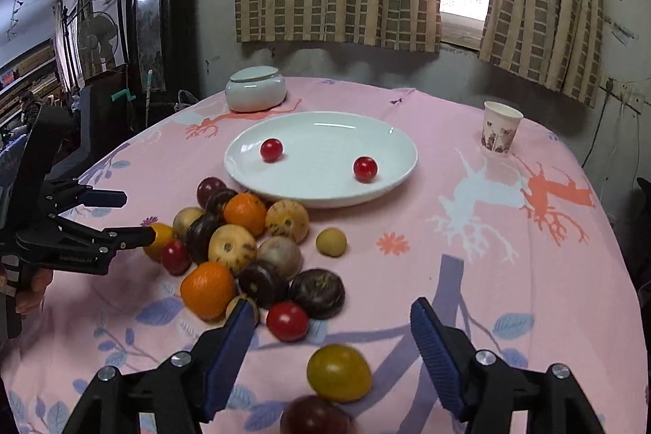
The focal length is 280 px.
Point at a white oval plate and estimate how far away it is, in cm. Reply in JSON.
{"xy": [321, 143], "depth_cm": 41.7}
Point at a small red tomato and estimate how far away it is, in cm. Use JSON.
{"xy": [288, 321], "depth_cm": 19.0}
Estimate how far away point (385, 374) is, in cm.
18.0
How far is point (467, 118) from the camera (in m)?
0.519
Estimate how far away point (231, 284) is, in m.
0.205
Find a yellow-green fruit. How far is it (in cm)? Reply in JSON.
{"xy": [338, 374], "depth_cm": 15.1}
